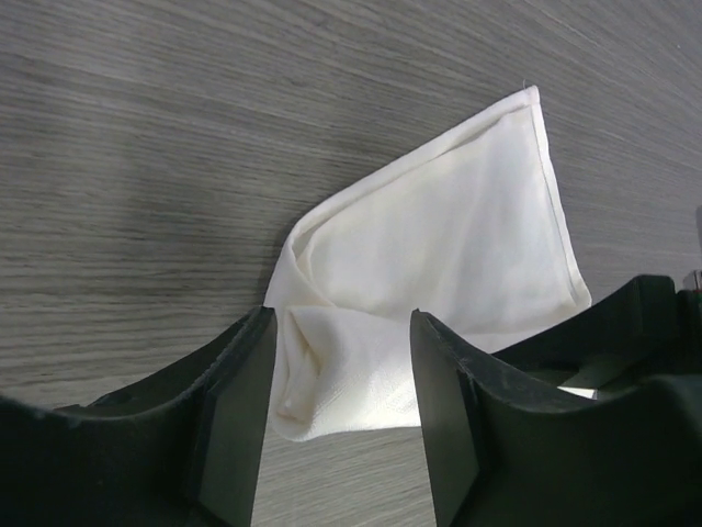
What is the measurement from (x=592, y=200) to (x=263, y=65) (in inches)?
10.32

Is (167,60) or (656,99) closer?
(167,60)

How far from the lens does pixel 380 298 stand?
21.5 centimetres

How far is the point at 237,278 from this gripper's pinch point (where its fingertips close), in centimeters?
5.0

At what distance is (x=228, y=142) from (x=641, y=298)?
0.502 feet

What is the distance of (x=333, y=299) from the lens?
0.199m

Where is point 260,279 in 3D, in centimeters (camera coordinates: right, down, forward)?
(-3.8, 0.6, 17.8)

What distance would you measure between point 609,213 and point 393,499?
26.3cm

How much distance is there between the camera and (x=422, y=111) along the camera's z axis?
8.34 inches

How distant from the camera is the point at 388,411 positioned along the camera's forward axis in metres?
0.186

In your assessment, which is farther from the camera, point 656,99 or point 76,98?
point 656,99

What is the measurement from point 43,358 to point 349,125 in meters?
0.145

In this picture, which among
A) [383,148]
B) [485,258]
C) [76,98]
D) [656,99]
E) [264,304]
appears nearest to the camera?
[76,98]

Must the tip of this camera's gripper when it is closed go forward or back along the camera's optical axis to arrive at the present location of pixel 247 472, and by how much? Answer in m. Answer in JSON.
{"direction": "back", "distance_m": 0.043}

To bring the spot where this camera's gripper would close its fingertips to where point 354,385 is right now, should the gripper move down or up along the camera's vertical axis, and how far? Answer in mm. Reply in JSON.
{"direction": "down", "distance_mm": 30}

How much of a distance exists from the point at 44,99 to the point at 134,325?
0.077 metres

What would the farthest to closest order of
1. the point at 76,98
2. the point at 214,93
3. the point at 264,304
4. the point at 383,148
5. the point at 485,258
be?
the point at 485,258 → the point at 383,148 → the point at 264,304 → the point at 214,93 → the point at 76,98

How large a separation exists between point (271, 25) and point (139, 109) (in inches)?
2.36

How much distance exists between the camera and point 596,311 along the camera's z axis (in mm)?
160

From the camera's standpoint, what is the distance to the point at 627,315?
143 millimetres

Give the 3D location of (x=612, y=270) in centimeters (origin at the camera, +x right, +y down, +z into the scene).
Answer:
(21.3, 0.4, 35.0)

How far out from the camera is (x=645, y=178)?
1.173 feet

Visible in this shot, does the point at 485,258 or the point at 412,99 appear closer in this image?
the point at 412,99

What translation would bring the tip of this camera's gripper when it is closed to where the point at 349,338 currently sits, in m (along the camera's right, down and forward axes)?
(0.002, 0.012, 0.027)

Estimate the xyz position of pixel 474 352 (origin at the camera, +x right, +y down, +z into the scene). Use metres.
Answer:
(0.029, 0.021, 0.103)

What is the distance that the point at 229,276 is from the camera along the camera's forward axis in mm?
170

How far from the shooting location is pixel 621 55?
30.6cm
